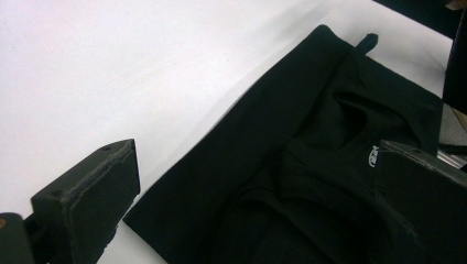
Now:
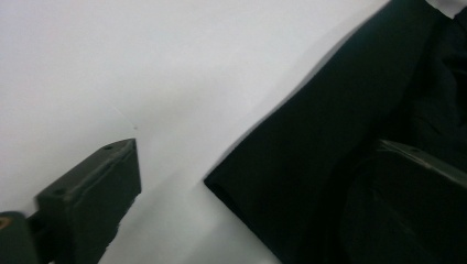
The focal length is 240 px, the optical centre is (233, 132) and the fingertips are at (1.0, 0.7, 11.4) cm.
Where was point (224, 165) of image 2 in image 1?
[136, 207]
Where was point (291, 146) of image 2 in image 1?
[192, 186]
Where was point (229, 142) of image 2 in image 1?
[144, 187]
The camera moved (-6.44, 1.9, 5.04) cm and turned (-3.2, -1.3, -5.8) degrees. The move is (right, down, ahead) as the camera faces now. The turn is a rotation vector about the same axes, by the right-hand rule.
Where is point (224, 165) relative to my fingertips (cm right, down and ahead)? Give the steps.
Same point in image 1: (136, 207)
Lens distortion: small
Without the rotation = (136, 207) rotated by (3.2, 1.3, 5.8) degrees = (137, 182)
Parallax in x = 137 − 224 = -87 px
Pixels from centre = 137 − 233 = -96 px
Depth = (focal length × move right − pixels from centre × move ahead) ÷ parallax = (240 × (-6.44) − (-96) × 5.04) ÷ (-87) = (-1545.6 − (-483.84)) ÷ (-87) = -1061.76 ÷ (-87) = 12.2 cm
Right of the camera = (x − centre x) × depth ÷ focal length = (224 − 233) × 12.2 ÷ 240 = -0.5 cm
Down from the camera = (y − centre y) × depth ÷ focal length = (165 − 132) × 12.2 ÷ 240 = 1.7 cm
From the fingertips = (right, down, depth) − fingertips = (-0.5, 1.7, 12.2) − (1.0, 0.7, 11.4) = (-1.5, 1.0, 0.8) cm
Between the fingers? maybe
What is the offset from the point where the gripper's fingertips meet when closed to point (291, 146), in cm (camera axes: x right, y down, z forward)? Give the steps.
Same point in image 1: (192, 186)
Lens distortion: small
Without the rotation = (192, 186) rotated by (3.2, 1.3, 5.8) degrees = (193, 168)
Parallax in x = 193 − 291 = -98 px
Pixels from centre = 193 − 233 = -40 px
Depth = (focal length × move right − pixels from centre × move ahead) ÷ parallax = (240 × (-6.44) − (-40) × 5.04) ÷ (-98) = (-1545.6 − (-201.6)) ÷ (-98) = -1344 ÷ (-98) = 13.7 cm
Right of the camera = (x − centre x) × depth ÷ focal length = (291 − 233) × 13.7 ÷ 240 = 3.3 cm
Down from the camera = (y − centre y) × depth ÷ focal length = (146 − 132) × 13.7 ÷ 240 = 0.8 cm
From the fingertips = (right, down, depth) − fingertips = (3.3, 0.8, 13.7) − (1.0, 0.7, 11.4) = (2.3, 0.1, 2.3) cm
Between the fingers? no
